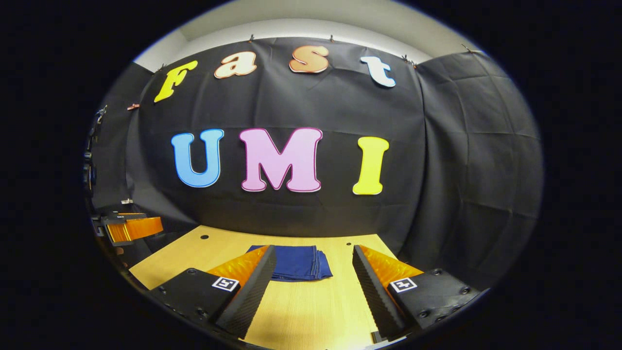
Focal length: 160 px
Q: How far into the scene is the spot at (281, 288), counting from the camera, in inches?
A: Roughly 15.8 inches.
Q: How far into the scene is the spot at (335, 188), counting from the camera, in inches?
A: Roughly 27.3 inches.
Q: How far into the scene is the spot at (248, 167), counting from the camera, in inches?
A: Roughly 25.4 inches.
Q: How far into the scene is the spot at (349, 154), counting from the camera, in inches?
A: Roughly 26.3 inches.
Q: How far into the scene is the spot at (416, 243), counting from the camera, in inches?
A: Roughly 27.1 inches.
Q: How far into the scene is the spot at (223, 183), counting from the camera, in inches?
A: Roughly 26.0 inches.
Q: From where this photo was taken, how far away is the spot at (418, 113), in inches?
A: Roughly 25.7 inches.
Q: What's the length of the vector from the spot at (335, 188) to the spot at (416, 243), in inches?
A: Roughly 25.0 inches.
